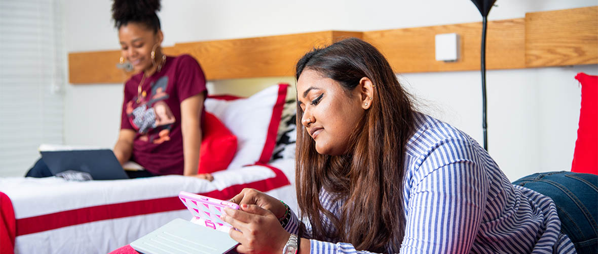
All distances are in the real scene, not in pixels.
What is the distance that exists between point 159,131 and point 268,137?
0.47 meters

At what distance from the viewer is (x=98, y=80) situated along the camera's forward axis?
3.29 m

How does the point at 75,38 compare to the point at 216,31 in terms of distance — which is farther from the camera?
the point at 75,38

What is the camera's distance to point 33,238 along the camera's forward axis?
1.55 metres

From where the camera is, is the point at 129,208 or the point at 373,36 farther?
the point at 373,36

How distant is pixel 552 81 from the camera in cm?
191

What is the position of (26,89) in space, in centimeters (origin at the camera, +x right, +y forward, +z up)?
(-169, 330, 23)

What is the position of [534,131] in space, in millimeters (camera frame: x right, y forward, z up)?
(865, 1957, -18)

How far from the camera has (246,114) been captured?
2.37m

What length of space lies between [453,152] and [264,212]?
1.21ft

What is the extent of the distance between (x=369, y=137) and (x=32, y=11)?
117 inches

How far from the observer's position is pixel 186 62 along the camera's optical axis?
2.26m

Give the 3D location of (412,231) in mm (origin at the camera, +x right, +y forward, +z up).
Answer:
(205, 962, -189)

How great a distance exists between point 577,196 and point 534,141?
70 cm

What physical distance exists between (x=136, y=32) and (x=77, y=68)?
1308 mm

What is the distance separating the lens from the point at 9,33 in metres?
3.24

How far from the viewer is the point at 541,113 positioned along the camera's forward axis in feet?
6.34

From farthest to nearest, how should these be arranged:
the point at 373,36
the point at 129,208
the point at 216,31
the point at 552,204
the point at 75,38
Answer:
the point at 75,38 → the point at 216,31 → the point at 373,36 → the point at 129,208 → the point at 552,204

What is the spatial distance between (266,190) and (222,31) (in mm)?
1116

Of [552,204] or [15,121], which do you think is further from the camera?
[15,121]

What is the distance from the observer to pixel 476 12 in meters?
2.04

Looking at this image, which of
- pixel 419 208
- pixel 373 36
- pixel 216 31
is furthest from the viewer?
pixel 216 31

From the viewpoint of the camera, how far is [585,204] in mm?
1276
